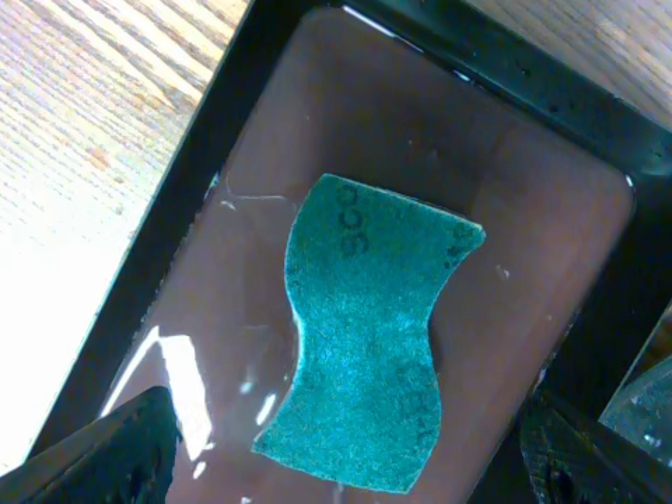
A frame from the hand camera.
**how far do I still have to push forward to be even with the green sponge seen at [361, 329]
A. 4.3cm
B. 7.6cm
C. 23.1cm
D. 13.2cm**
B

